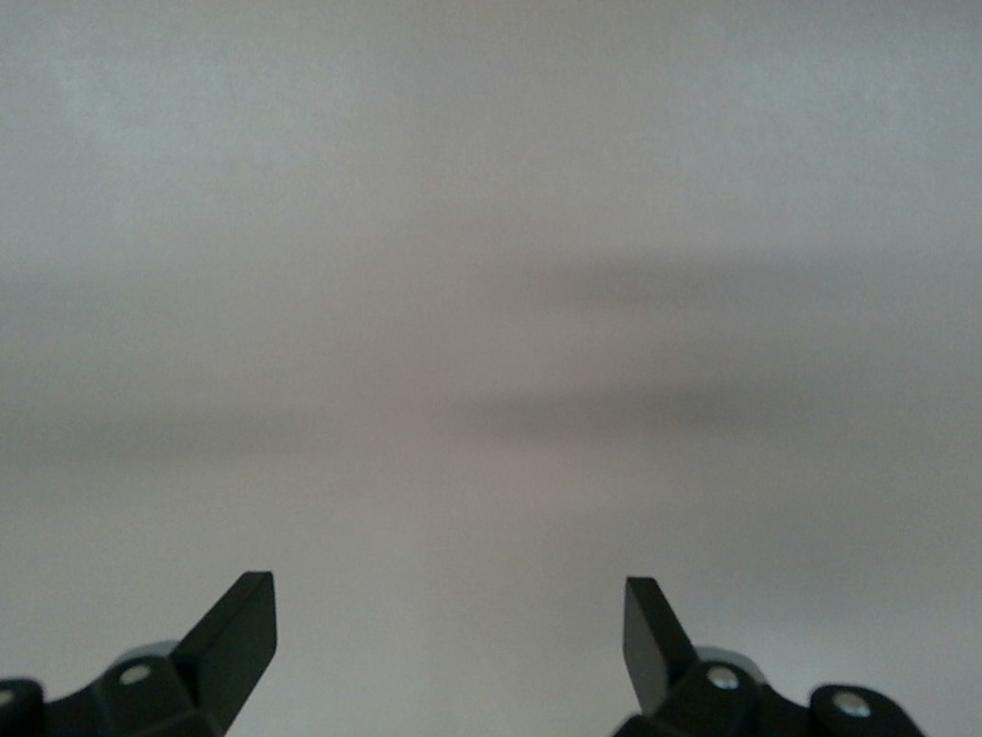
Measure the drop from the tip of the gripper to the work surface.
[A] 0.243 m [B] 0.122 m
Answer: [A]
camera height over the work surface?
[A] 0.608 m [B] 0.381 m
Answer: [B]
